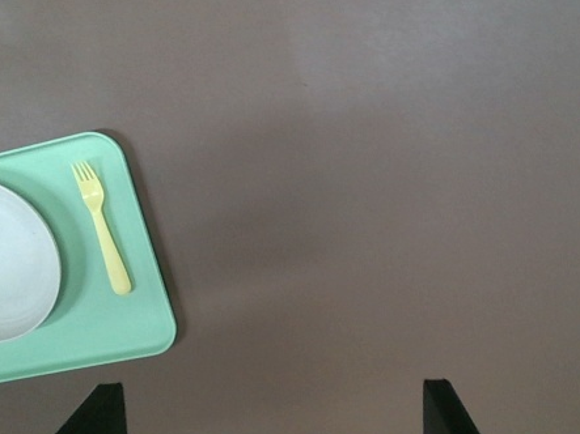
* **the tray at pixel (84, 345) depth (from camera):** 62 centimeters.
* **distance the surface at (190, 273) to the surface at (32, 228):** 18 centimeters.
